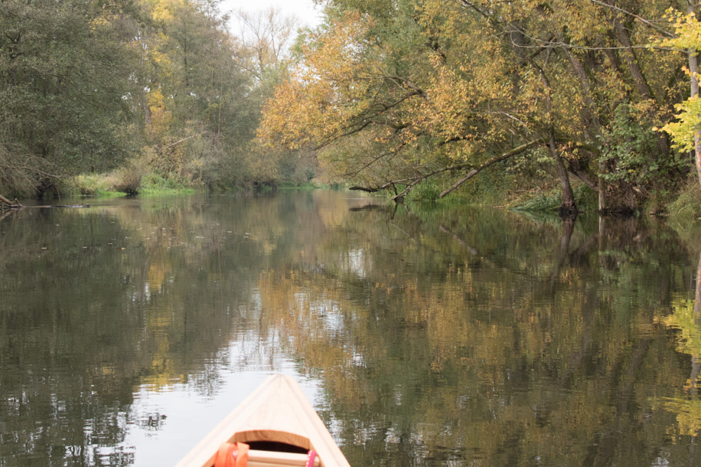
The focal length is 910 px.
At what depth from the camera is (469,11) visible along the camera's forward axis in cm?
2005

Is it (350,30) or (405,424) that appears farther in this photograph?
(350,30)

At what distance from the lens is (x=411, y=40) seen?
71.0 ft

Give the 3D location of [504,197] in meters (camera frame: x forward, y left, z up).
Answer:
(26.70, -4.34, 1.06)

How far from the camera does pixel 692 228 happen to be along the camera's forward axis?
17254 millimetres

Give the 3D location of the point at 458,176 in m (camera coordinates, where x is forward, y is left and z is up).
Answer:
(25.93, -2.95, 1.63)

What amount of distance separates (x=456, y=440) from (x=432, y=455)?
0.93ft

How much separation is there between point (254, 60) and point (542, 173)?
3703 centimetres

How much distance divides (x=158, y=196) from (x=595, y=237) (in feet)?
95.0

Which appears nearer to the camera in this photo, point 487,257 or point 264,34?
point 487,257

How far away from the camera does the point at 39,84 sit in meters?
29.7

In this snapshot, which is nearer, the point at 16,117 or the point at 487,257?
the point at 487,257

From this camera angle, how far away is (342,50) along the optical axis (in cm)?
2087

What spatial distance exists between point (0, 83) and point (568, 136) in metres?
18.8

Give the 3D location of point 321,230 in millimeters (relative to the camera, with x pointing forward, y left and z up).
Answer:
(20061, 670, 95)

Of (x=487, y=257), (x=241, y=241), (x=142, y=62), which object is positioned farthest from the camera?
(x=142, y=62)

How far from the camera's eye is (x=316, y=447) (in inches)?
103

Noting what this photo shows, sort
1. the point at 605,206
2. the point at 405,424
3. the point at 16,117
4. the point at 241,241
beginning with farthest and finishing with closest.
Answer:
the point at 16,117 > the point at 605,206 > the point at 241,241 > the point at 405,424

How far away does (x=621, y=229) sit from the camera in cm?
1778

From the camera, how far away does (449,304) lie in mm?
8469

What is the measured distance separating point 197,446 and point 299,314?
5.32 m

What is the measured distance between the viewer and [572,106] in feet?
63.5

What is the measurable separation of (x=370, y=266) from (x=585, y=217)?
36.1ft
